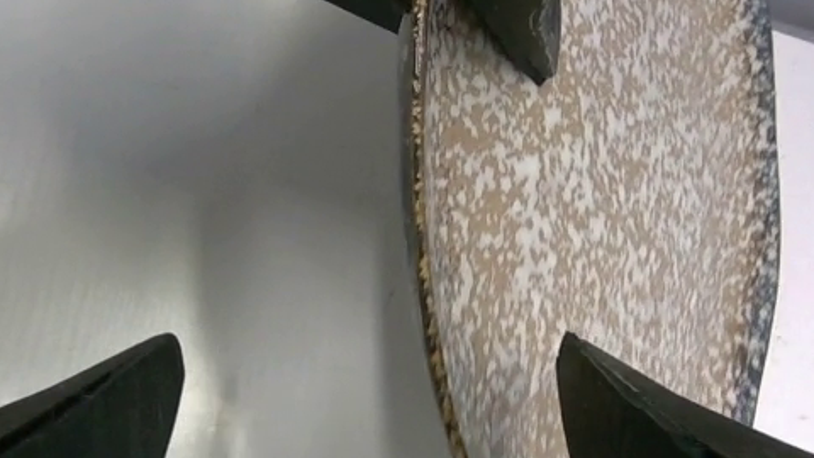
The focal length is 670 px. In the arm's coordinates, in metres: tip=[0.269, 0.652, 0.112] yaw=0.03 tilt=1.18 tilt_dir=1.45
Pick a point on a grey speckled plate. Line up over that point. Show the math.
Grey speckled plate: at (601, 206)
Where the gripper would land: (366, 354)
Error right in the picture ≈ 0.073 m
Error up in the picture ≈ 0.049 m
Picture right, in the arm's axes = (cos(yaw), sin(yaw)) = (cos(0.03), sin(0.03)) = (1.000, 0.030)
Picture up, in the arm's axes = (-sin(yaw), cos(yaw)) = (-0.030, 1.000)
Move = error right × picture right + error up × picture up = 0.073 × (1.000, 0.030) + 0.049 × (-0.030, 1.000) = (0.072, 0.051) m
New position = tip + move = (0.269, 0.652) + (0.072, 0.051) = (0.341, 0.703) m
Distance to move = √(0.072² + 0.051²) = 0.088 m
Lined up before the move (within 0.02 m)? 0.088 ≥ 0.02, so no
